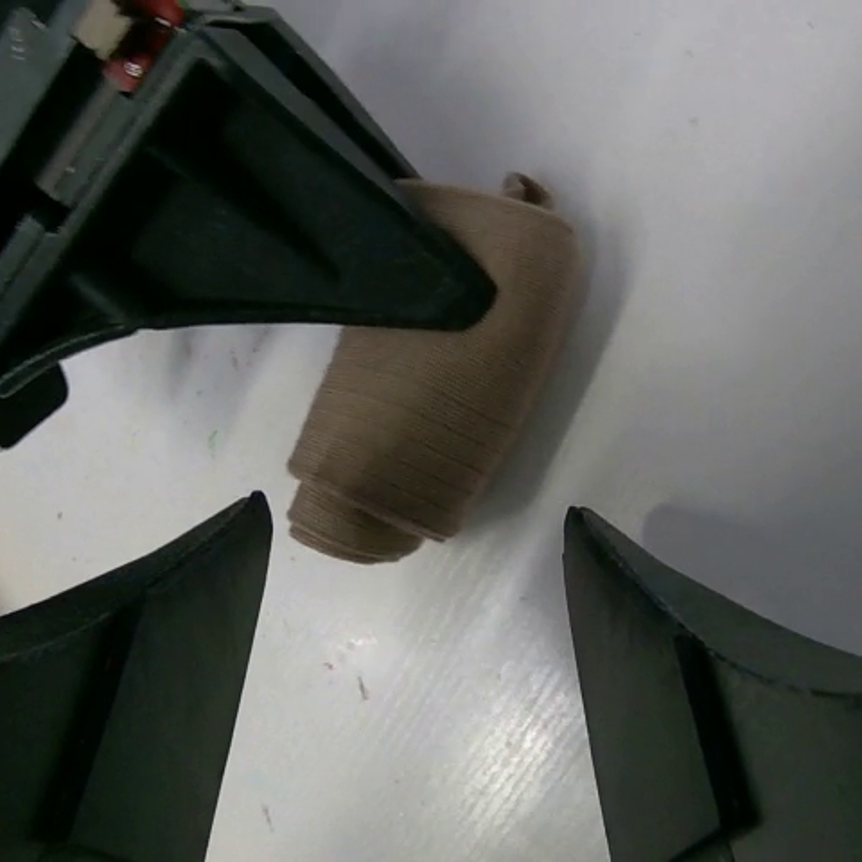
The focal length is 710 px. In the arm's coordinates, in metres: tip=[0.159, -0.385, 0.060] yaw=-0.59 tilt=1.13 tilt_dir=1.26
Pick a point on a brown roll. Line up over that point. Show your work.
Brown roll: at (417, 413)
Going straight down, the gripper lands at: (518, 529)
Offset right in the picture ≈ -0.007 m
Offset up in the picture ≈ 0.025 m
Picture right, in the arm's axes = (cos(yaw), sin(yaw)) = (cos(-0.59), sin(-0.59)) = (0.831, -0.556)
Picture up, in the arm's axes = (-sin(yaw), cos(yaw)) = (0.556, 0.831)
Move = offset right * picture right + offset up * picture up = -0.007 * (0.831, -0.556) + 0.025 * (0.556, 0.831) = (0.008, 0.025) m
Target = tip + move = (0.159, -0.385) + (0.008, 0.025) = (0.167, -0.360) m
Length of the move = sqrt(0.008^2 + 0.025^2) = 0.026 m
Lined up to begin with (within 0.02 m)? 0.026 >= 0.02, so no
